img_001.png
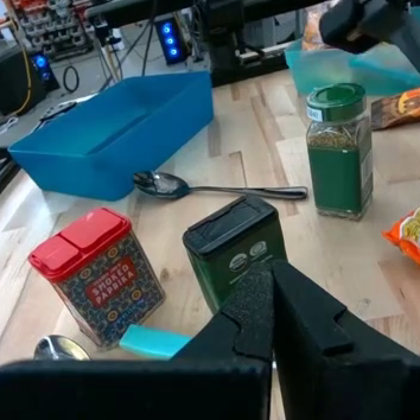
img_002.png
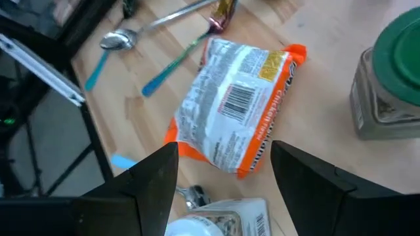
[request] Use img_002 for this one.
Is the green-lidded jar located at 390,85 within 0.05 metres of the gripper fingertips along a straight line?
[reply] No
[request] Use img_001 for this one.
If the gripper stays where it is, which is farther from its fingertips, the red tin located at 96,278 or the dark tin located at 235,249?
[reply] The red tin
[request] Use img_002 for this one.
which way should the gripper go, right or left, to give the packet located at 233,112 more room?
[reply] Left
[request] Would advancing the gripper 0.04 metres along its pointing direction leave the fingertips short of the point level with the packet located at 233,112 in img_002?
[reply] Yes
